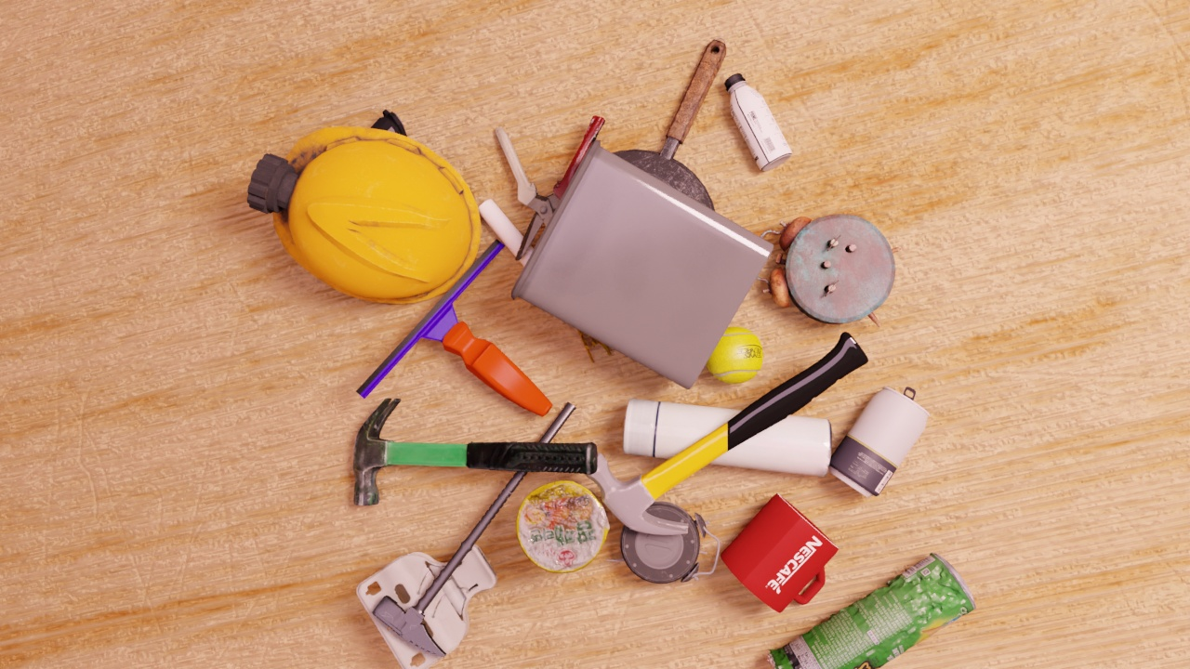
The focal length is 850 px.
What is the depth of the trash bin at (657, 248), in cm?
93.9
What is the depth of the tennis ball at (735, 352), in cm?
97.3
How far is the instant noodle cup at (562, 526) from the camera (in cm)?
96.6
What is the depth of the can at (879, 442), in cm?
94.8
